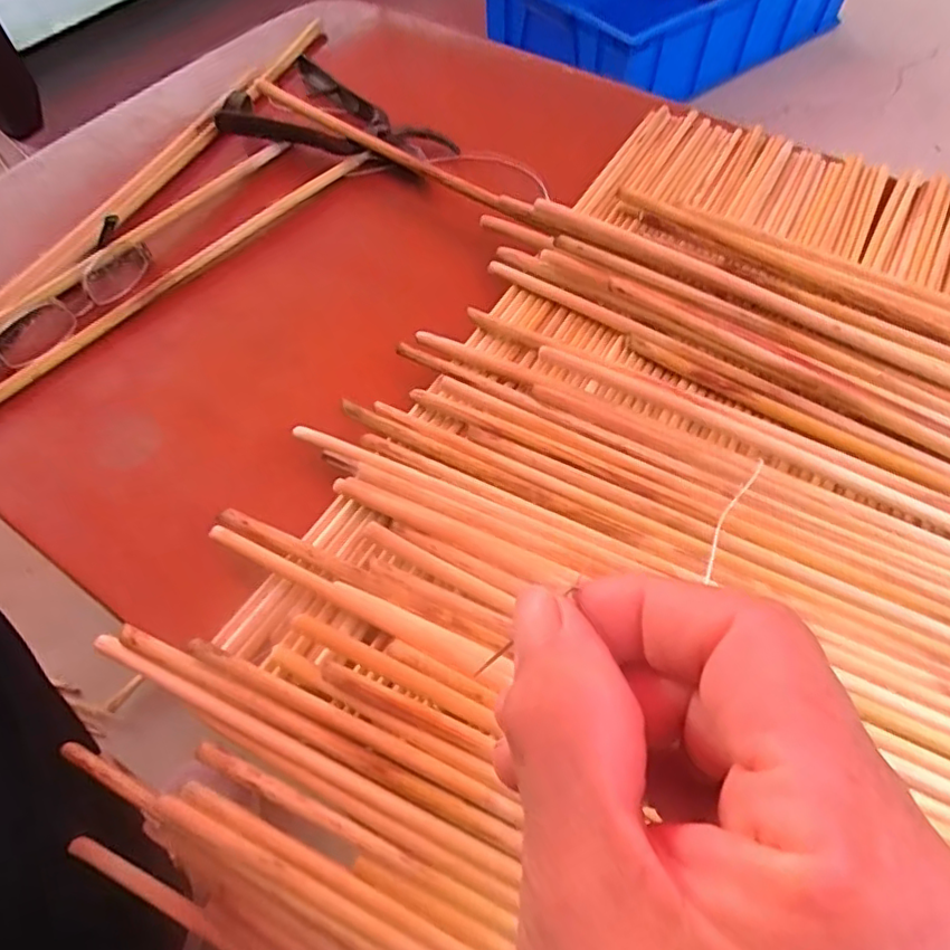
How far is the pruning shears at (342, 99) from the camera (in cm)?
54.3
